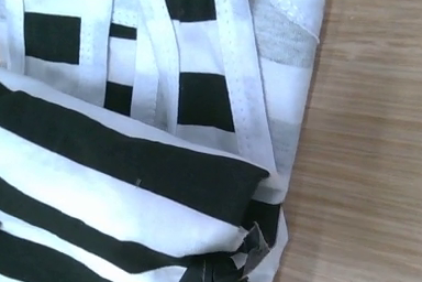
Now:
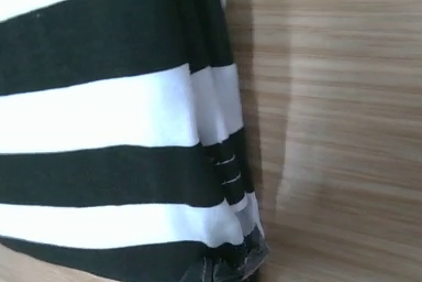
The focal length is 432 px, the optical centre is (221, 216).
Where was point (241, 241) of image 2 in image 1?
moved
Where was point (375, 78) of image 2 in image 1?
[382, 228]
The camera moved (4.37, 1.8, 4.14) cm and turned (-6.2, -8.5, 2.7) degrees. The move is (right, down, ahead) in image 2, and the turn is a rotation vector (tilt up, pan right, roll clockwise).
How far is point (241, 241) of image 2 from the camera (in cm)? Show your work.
Match in image 1: it moved, so can't triangulate
Depth by eye ≈ 13.3 cm
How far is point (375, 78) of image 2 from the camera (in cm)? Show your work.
Match in image 1: (382, 228)
Lens distortion: small
With the camera's turn undone = (382, 228) rotated by (6.2, 8.5, -2.7) degrees = (460, 171)
Parallax in y = 171 - 78 = 93 px
Pixels from centre = 171 - 216 = -45 px
Depth = (focal length × move down - pixels from centre × move ahead) / parallax = (432 × 1.8 - (-45) × 4.14) / 93 = (777.6 - (-186.3)) / 93 = 963.9 / 93 = 10.4 cm
